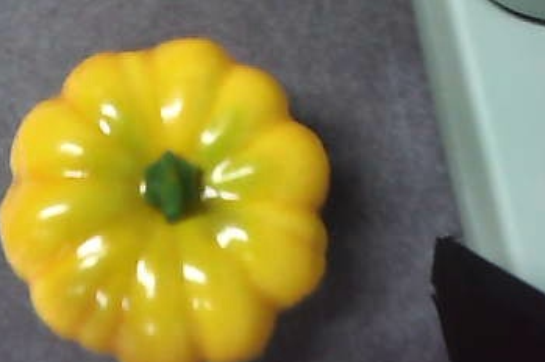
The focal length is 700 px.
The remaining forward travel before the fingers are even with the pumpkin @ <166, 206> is 29 mm.
